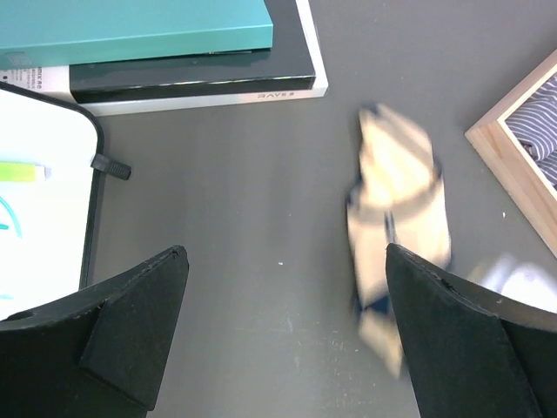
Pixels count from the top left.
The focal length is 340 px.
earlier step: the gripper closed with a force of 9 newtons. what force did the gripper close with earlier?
9 newtons
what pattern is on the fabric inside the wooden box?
striped
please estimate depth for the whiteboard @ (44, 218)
0.261 metres
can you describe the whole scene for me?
a grey surface is seen from above, with two dark gripper fingers coming in from the bottom corners. a teal box sits on a black and white one at the top left, above a white board with a dark edge. on the right there's a blurry tan and dark blue item, a blurry white thing and a wooden box with striped fabric in it.
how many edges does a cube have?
a cube has 12 edges.
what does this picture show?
a gripper's view of a grey surface with stacked boxes, a white board, a blurry tan and navy item and a wooden box holding striped cloth.
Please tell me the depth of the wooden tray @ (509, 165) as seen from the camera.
0.379 metres
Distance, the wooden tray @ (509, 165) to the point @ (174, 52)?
0.371 metres
